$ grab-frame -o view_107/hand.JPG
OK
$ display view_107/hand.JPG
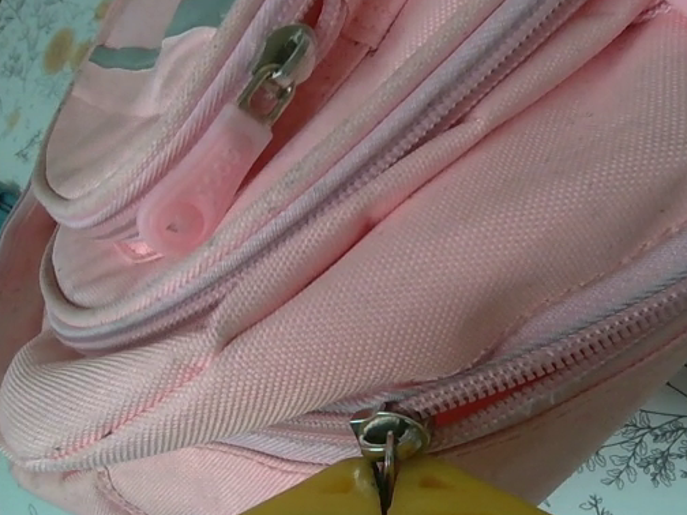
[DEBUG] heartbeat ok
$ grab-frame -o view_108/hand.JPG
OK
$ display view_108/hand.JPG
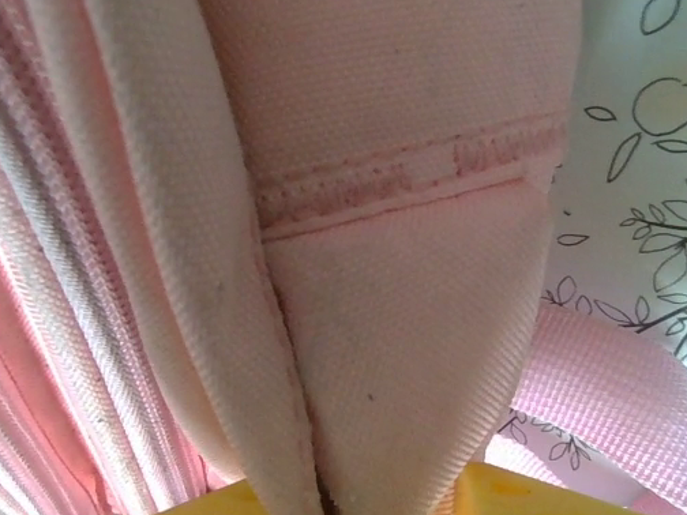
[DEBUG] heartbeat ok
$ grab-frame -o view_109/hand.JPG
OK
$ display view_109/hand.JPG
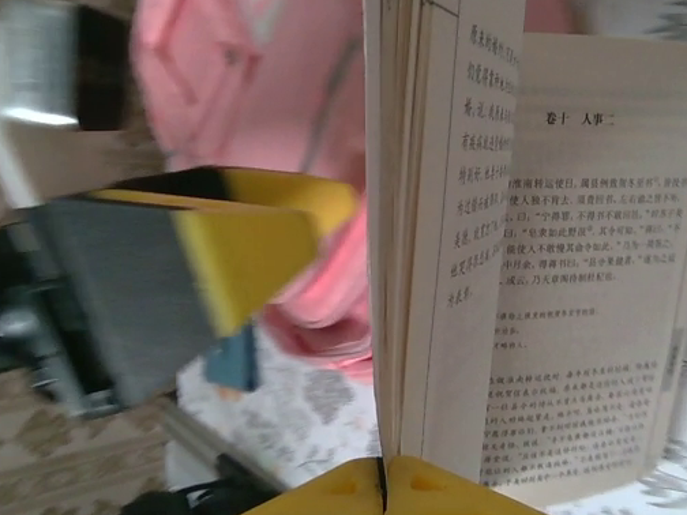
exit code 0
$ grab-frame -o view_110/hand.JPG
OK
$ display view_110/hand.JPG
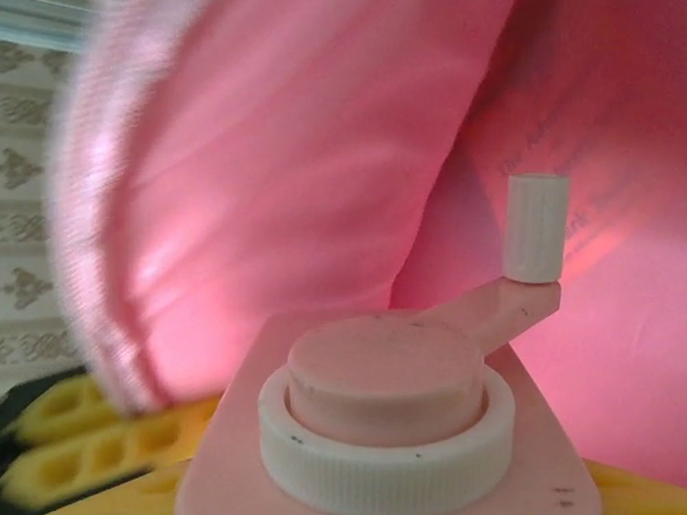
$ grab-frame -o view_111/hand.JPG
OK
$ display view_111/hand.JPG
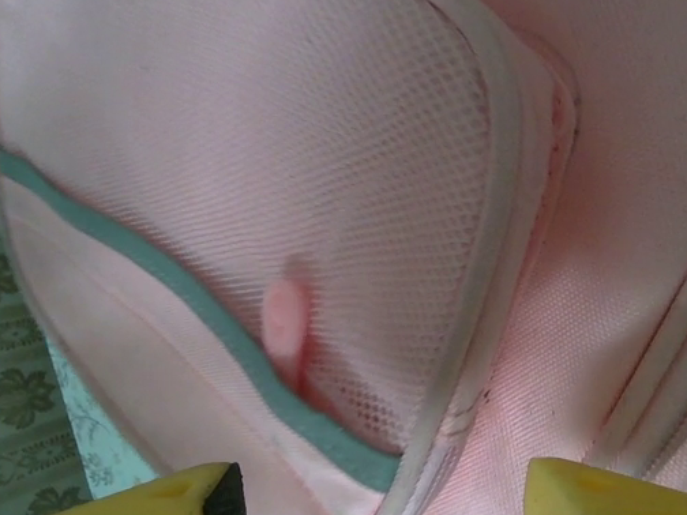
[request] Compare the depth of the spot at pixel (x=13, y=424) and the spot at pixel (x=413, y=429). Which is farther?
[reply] The spot at pixel (x=13, y=424) is more distant.
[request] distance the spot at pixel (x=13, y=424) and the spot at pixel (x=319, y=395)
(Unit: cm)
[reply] Roughly 61.9 centimetres.
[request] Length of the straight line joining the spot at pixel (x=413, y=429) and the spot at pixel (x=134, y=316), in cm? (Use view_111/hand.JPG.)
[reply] It comes to 10.7 centimetres.
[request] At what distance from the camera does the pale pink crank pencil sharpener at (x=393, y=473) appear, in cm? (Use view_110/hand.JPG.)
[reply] Roughly 5.7 centimetres from the viewpoint.
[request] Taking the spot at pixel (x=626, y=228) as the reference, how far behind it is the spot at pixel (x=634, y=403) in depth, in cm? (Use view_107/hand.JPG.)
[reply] Around 2.4 centimetres deeper.
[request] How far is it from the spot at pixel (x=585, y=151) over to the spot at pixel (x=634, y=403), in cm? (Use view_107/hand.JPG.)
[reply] Around 5.5 centimetres.
